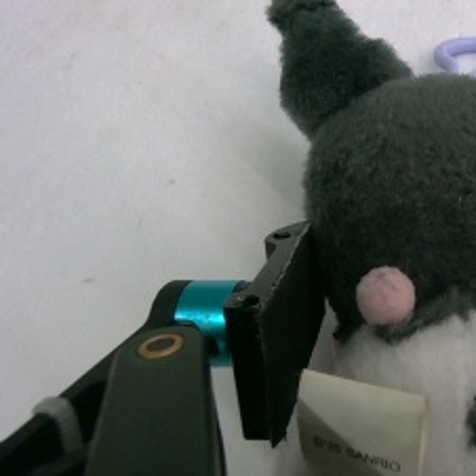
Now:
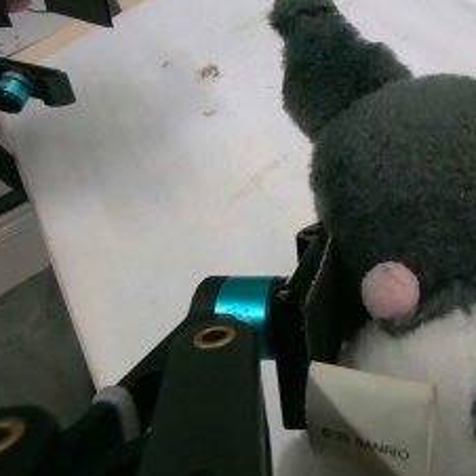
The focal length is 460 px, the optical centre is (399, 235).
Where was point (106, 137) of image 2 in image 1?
out of view
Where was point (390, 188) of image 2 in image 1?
moved
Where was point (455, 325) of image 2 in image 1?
moved
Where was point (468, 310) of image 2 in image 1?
moved
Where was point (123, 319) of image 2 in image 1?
out of view
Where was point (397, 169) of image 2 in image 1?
moved
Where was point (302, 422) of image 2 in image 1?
on the gripper
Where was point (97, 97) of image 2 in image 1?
out of view
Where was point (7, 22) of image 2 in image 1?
out of view
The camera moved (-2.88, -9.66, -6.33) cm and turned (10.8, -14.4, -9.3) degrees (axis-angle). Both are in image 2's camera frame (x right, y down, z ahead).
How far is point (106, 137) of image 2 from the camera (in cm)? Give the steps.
Same point in image 1: out of view, so can't triangulate
Depth by eye ≈ 37.6 cm
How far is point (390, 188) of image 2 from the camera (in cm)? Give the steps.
Same point in image 1: it moved, so can't triangulate
Depth by eye ≈ 8.1 cm
